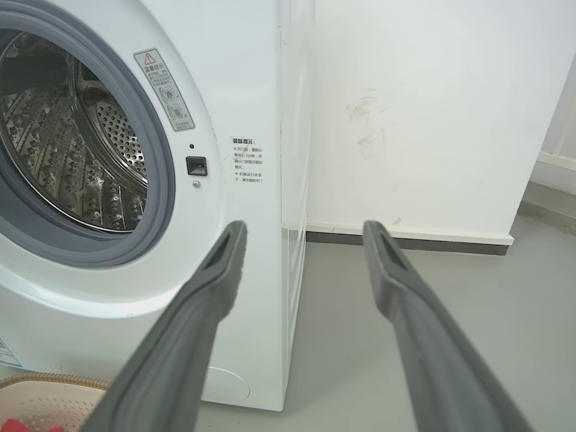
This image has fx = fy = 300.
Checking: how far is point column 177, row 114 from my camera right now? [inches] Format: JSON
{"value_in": 12.5}

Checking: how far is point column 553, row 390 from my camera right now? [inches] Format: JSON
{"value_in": 22.2}

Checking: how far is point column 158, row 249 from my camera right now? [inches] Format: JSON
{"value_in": 16.3}

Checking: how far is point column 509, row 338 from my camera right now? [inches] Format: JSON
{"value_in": 26.9}

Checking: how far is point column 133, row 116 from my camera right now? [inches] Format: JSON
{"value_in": 12.7}

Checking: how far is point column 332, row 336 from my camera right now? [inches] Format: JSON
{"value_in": 28.0}

